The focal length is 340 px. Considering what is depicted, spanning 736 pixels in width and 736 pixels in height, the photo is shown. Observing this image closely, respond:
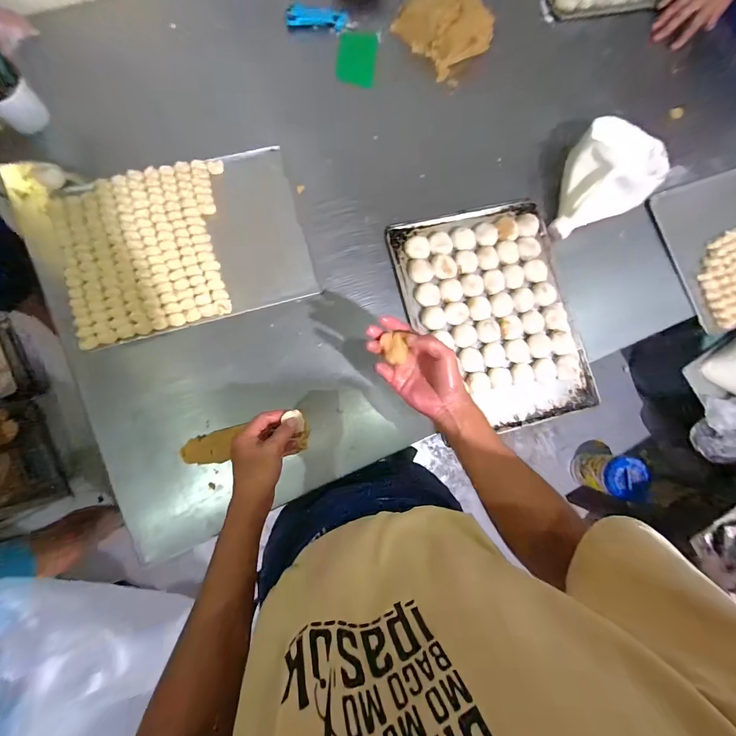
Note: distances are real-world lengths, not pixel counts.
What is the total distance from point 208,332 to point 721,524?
1.511m

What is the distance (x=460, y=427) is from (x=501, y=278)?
0.379 metres

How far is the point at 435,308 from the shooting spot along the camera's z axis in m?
0.705

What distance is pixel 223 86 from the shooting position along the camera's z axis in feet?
2.754

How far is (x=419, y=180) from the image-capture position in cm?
77.9

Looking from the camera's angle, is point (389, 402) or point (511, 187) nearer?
point (389, 402)

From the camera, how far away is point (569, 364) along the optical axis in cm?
70.3

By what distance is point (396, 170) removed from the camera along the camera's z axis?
78.1cm

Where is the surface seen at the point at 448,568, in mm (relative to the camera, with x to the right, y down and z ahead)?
(80, 197, 336)

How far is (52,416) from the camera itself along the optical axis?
1.552m

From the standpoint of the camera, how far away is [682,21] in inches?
34.02

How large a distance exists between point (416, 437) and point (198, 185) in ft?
2.254

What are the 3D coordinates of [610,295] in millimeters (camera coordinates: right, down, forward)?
(605, -182, 850)

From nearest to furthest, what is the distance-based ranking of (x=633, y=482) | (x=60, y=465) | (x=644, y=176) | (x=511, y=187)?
(x=644, y=176) < (x=511, y=187) < (x=633, y=482) < (x=60, y=465)

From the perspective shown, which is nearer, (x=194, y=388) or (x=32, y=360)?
(x=194, y=388)

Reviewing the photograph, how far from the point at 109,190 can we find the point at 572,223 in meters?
0.952

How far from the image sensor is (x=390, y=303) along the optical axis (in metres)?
0.720

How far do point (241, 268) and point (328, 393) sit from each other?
381mm

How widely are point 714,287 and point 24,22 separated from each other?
1.680m

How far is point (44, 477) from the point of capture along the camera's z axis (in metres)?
1.514

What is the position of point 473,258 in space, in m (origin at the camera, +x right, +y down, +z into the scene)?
(0.222, -0.231, 0.721)

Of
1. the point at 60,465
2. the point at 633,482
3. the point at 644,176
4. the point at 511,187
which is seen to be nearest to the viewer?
the point at 644,176
